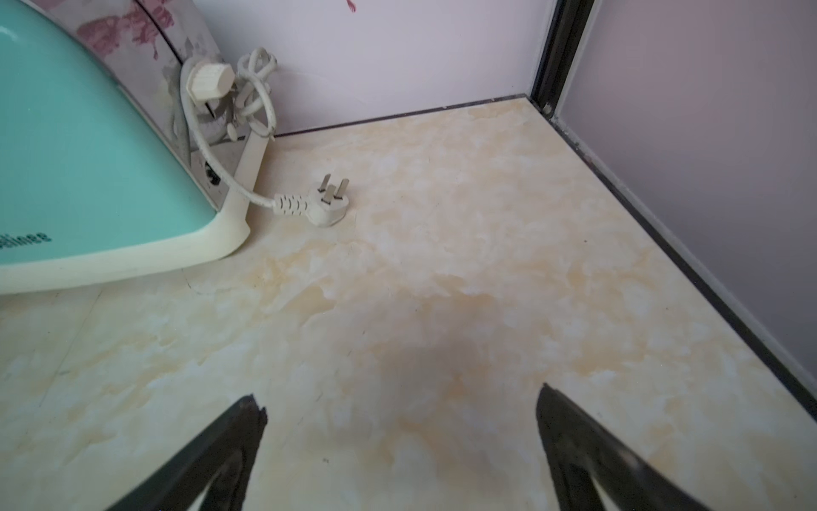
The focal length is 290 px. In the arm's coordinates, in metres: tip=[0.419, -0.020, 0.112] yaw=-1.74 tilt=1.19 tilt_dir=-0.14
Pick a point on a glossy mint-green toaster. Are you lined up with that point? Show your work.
Glossy mint-green toaster: pixel (89, 145)
Spot straight below the gripper: (412, 457)
Error right in the image ≈ -0.184 m
Error up in the image ≈ 0.129 m
Image right, in the arm's axes = (cos(yaw), sin(yaw)) = (cos(-1.74), sin(-1.74)) = (-0.168, -0.986)
Image up, in the arm's axes = (-sin(yaw), cos(yaw)) = (0.986, -0.168)
Move = error right * image right + error up * image up = -0.184 * (-0.168, -0.986) + 0.129 * (0.986, -0.168) = (0.158, 0.160) m
Target = tip + move = (0.419, -0.020) + (0.158, 0.160) = (0.577, 0.140) m
Distance to move = sqrt(0.158^2 + 0.160^2) = 0.225 m
Lined up (within 0.02 m)? 0.225 >= 0.02, so no
